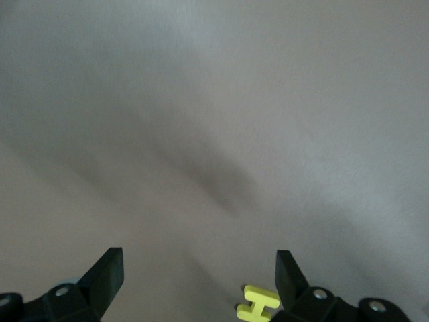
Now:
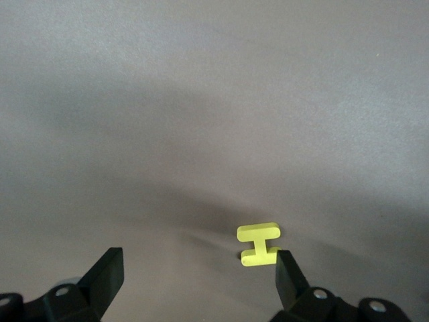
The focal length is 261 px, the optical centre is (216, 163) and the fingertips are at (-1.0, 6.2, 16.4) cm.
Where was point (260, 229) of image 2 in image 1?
[263, 296]
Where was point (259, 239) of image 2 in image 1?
[260, 303]
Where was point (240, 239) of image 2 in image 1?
[245, 297]
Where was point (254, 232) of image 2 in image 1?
[258, 296]
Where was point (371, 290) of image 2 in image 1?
out of view
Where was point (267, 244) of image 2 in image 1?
[265, 309]
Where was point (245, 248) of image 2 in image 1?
[244, 302]
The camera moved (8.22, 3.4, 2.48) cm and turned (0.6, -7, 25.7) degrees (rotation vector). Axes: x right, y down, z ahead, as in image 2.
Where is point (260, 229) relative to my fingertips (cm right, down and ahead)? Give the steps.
Same point in image 1: (263, 296)
Lens distortion: small
With the camera's turn undone = (263, 296) rotated by (-0.6, 7, -25.7) degrees = (353, 263)
Shift in x = 353 − 260 = 93 px
Pixels from centre = 353 − 216 = 137 px
Depth = (focal length × move right − pixels from centre × move ahead) / shift = (261 × 8.22 − 137 × 2.48) / 93 = (2145.42 − 339.76) / 93 = 1805.66 / 93 = 19.4 cm
Right of the camera = (x − centre x) × depth / focal length = (260 − 216) × 19.4 / 261 = 3.3 cm
Down from the camera = (y − centre y) × depth / focal length = (229 − 163) × 19.4 / 261 = 4.9 cm
Offset = (right, down, depth) − fingertips = (3.3, 4.9, 19.4) − (-1.0, 6.2, 16.4) = (4.3, -1.3, 3.0) cm
Would the fingertips close on that exact spot? no
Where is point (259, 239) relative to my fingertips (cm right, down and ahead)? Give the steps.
Same point in image 1: (260, 303)
Lens distortion: small
With the camera's turn undone = (260, 303) rotated by (-0.6, 7, -25.7) degrees = (354, 271)
Shift in x = 354 − 259 = 95 px
Pixels from centre = 354 − 216 = 138 px
Depth = (focal length × move right − pixels from centre × move ahead) / shift = (261 × 8.22 − 138 × 2.48) / 95 = (2145.42 − 342.24) / 95 = 1803.18 / 95 = 19.0 cm
Right of the camera = (x − centre x) × depth / focal length = (259 − 216) × 19.0 / 261 = 3.1 cm
Down from the camera = (y − centre y) × depth / focal length = (239 − 163) × 19.0 / 261 = 5.5 cm
Offset = (right, down, depth) − fingertips = (3.1, 5.5, 19.0) − (-1.0, 6.2, 16.4) = (4.1, -0.7, 2.6) cm
Would the fingertips close on that exact spot? no
